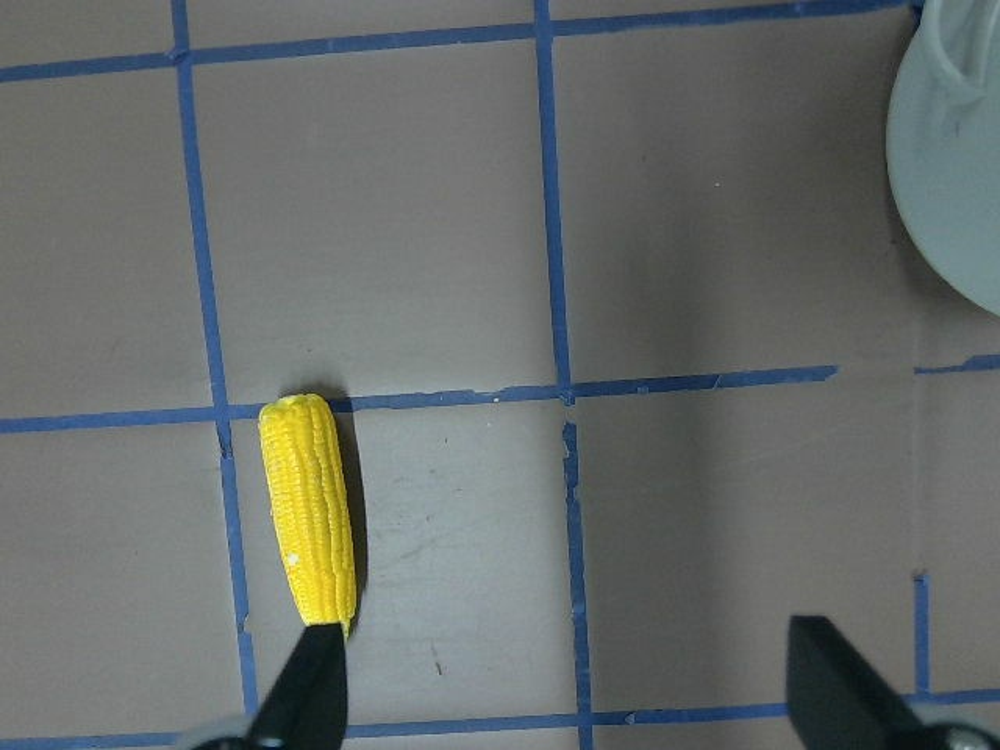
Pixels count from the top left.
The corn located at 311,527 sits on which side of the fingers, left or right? left
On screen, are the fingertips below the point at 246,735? no
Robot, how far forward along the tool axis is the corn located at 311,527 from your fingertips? around 12.2 inches
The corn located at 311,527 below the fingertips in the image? no
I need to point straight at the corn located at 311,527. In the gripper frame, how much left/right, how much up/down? left: 5.6 inches and down: 3.0 inches
